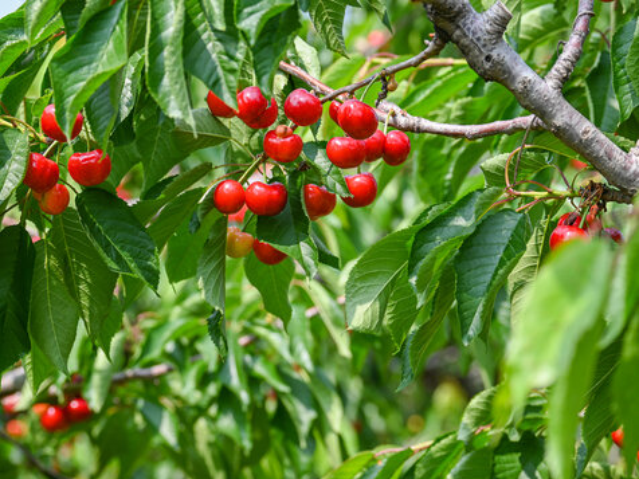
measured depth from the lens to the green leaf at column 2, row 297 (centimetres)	66
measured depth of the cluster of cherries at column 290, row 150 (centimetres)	64
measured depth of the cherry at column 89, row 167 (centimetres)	63
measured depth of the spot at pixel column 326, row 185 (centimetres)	64
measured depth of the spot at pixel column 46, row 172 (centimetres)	63
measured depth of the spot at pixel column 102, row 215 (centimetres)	64
